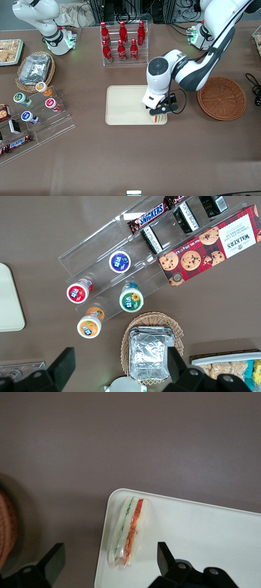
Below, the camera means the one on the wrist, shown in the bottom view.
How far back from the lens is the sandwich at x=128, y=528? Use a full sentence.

The photo places the sandwich at x=128, y=528 at a depth of 12.7 in.

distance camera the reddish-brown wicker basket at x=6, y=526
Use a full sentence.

Along the camera's viewing axis, the reddish-brown wicker basket at x=6, y=526 is 13.2 in out.

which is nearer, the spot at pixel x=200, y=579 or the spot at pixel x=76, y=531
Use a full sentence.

Weighing the spot at pixel x=200, y=579 against the spot at pixel x=76, y=531 for camera distance, the nearer is the spot at pixel x=200, y=579.

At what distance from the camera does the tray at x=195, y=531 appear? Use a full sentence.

From the viewpoint of this photo, the tray at x=195, y=531 is 13.7 in away.

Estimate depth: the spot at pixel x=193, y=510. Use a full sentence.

Seen from the camera, the spot at pixel x=193, y=510 lies at a depth of 13.7 in.

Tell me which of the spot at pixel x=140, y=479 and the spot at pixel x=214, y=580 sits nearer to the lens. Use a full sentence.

Out of the spot at pixel x=140, y=479 and the spot at pixel x=214, y=580, closest to the camera is the spot at pixel x=214, y=580.

